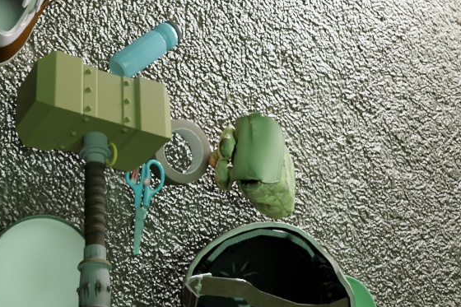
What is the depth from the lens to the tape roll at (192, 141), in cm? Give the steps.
Edge pixels: (181, 118), (181, 184)
Physical size parallel to the image plane ≈ 9.6 cm
Size in pixels = 184 - 118 = 66 px
Focal length ≈ 760 px
Depth = focal length * physical size / size in pixels = 760 * 9.6 / 66 = 110.5 cm
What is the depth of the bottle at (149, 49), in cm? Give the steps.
Edge pixels: (111, 72), (178, 28)
Physical size parallel to the image plane ≈ 11.6 cm
Size in pixels = sqrt((178 - 111)^2 + (72 - 28)^2) = 80 px
Depth = focal length * physical size / size in pixels = 760 * 11.6 / 80 = 110.2 cm
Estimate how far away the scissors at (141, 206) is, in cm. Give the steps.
Edge pixels: (129, 172), (137, 254)
Physical size parallel to the image plane ≈ 11.7 cm
Size in pixels = sqrt((137 - 129)^2 + (254 - 172)^2) = 82 px
Depth = focal length * physical size / size in pixels = 760 * 11.7 / 82 = 108.4 cm
